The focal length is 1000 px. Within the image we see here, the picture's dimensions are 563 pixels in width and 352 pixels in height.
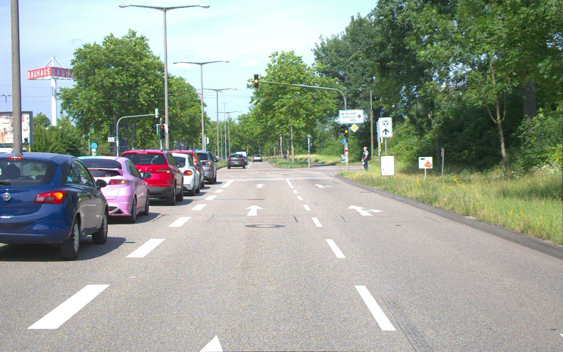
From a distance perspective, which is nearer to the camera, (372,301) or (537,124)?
(372,301)

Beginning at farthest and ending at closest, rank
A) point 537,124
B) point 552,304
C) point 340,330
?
point 537,124
point 552,304
point 340,330

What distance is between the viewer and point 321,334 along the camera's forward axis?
27.8ft

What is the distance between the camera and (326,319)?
9.41 meters

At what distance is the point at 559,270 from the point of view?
13.2 m

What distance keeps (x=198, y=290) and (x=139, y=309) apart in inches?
52.7

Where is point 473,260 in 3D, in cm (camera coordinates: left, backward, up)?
(-274, -1416, -123)

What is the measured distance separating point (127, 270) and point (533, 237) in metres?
7.02

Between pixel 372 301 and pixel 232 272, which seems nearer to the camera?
pixel 372 301

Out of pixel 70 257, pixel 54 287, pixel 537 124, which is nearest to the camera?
pixel 54 287

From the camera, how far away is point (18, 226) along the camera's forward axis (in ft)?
43.9

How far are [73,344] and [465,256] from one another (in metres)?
8.09

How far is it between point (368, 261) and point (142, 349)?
6.67 metres

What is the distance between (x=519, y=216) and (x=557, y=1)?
4.87 meters

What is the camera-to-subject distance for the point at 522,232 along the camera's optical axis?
17167mm

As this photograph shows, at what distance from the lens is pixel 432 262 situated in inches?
548

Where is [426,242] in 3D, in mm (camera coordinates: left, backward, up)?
(-2495, -17018, -1183)

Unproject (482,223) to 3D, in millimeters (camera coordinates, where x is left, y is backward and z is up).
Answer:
(-4090, -20215, -1025)

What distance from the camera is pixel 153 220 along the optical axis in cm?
2205

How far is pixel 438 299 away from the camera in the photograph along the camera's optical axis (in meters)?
10.7

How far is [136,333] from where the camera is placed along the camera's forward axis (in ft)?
27.6

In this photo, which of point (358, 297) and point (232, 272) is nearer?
point (358, 297)

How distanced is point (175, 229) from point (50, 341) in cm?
1151
